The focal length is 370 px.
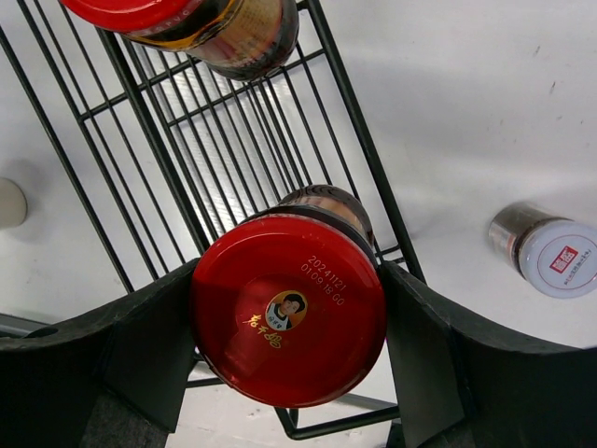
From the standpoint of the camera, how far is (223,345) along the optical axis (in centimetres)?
11.7

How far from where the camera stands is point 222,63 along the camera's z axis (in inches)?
7.43

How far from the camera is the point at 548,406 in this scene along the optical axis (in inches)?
1.95

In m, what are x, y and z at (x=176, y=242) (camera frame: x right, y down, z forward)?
(-0.153, 0.024, 0.433)

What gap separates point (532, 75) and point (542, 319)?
25.0 centimetres

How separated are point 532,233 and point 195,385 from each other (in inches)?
16.71

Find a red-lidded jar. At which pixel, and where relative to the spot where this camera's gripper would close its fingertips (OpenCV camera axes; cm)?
(289, 308), offset (0.0, 0.8, -3.6)

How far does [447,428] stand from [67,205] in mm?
494

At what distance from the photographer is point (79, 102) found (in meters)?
0.412

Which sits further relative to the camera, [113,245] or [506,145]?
[113,245]

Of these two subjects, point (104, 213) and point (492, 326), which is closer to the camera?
point (492, 326)

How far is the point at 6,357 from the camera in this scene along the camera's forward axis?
52 mm

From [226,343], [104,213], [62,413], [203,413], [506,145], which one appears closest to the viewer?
[62,413]

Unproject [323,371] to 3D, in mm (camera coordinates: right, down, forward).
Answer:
(5, 47, 115)

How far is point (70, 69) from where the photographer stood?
40.3 centimetres

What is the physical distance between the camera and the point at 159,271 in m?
0.446

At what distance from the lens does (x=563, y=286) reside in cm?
28.5

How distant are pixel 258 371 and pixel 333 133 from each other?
0.978 feet
